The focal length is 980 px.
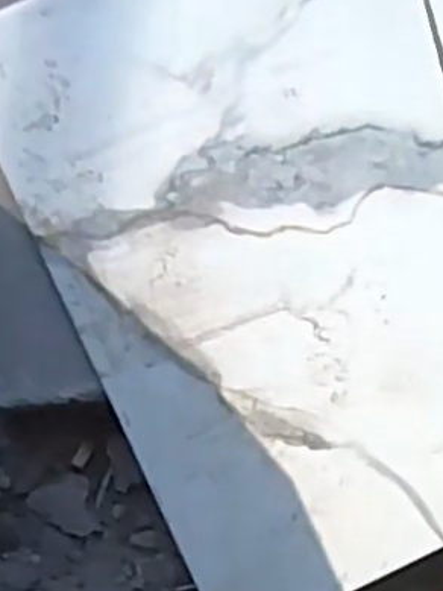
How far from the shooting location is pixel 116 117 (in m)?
0.595

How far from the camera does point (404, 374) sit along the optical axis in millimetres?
583

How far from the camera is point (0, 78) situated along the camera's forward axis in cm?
59.7

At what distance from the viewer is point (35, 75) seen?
1.960 ft

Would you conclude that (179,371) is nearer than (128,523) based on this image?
Yes

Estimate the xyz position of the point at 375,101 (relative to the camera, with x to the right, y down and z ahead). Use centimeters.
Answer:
(9.3, -11.6, 59.8)

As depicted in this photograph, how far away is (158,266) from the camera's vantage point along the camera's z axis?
22.96 inches

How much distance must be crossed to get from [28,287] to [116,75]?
0.135 meters

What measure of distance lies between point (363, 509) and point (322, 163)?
208 mm

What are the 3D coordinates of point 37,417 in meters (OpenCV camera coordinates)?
(-0.119, 0.079, 0.640)

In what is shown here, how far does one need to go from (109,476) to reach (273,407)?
0.432 feet

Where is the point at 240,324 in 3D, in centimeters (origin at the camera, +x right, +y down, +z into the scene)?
(1.1, 1.7, 58.0)

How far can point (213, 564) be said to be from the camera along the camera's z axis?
0.564 meters

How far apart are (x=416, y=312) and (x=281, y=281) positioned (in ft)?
0.274

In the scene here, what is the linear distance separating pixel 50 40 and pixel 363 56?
184 mm

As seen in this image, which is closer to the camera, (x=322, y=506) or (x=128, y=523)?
(x=322, y=506)

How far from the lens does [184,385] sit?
573 millimetres

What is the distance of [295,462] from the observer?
57.0 centimetres

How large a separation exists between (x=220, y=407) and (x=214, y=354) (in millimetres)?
31

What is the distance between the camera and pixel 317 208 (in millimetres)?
590
